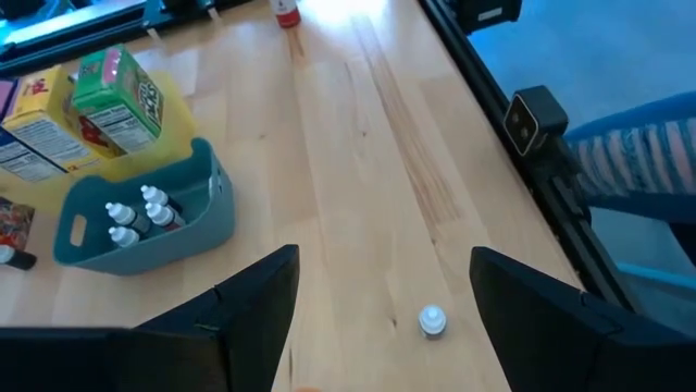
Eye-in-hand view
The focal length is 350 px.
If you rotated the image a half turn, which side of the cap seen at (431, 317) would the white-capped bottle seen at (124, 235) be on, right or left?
right
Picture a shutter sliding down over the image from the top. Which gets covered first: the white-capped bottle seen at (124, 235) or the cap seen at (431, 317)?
the white-capped bottle
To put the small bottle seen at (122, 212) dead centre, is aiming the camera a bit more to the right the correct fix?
no
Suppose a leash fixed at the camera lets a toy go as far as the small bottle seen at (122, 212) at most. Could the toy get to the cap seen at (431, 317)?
yes
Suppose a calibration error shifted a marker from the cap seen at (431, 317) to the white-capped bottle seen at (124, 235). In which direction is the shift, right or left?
left
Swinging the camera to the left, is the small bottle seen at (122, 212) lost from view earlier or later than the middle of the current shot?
later
